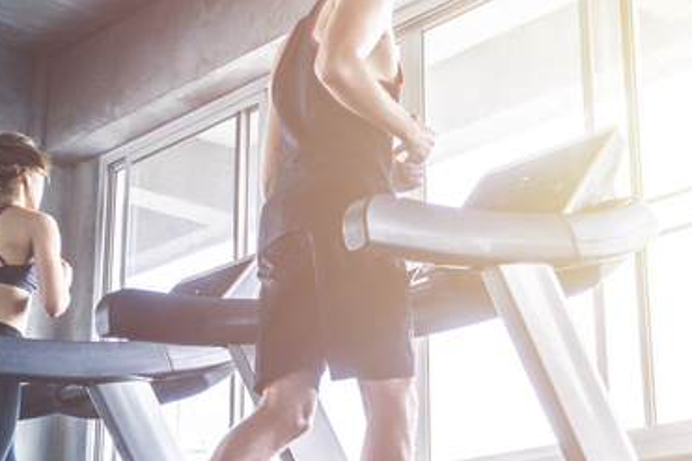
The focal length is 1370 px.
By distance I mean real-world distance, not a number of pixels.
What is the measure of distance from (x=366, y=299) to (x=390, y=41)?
520mm

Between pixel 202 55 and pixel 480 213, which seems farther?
pixel 202 55

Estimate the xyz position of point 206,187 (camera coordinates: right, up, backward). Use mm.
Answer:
(-616, 189, -6033)

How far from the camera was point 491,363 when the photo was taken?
4557 mm

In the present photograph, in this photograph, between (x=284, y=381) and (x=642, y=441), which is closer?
(x=284, y=381)

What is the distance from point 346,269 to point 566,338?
41 centimetres

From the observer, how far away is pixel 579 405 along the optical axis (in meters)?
2.33

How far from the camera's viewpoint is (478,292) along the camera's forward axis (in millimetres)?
2547

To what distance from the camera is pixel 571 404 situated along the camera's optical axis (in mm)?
2319

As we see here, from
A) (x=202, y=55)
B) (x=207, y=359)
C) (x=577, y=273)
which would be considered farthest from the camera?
(x=202, y=55)

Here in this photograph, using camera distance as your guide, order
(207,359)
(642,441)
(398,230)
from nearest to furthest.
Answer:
(398,230) → (207,359) → (642,441)

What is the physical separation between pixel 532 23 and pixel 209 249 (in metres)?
1.80

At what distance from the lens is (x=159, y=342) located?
2.76m

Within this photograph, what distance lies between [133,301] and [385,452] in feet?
1.97

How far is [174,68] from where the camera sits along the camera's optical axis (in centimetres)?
582

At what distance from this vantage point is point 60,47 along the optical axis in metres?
6.51

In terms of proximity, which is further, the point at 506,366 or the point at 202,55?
the point at 202,55

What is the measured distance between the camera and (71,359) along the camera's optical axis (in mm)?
2729

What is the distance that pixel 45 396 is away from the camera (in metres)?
3.26

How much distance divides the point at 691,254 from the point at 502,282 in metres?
1.86

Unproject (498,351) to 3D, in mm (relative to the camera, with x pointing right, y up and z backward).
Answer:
(506, -402, -4560)

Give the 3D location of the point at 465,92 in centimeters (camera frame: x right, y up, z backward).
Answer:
(43, 50, -506)

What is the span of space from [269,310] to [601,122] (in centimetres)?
224
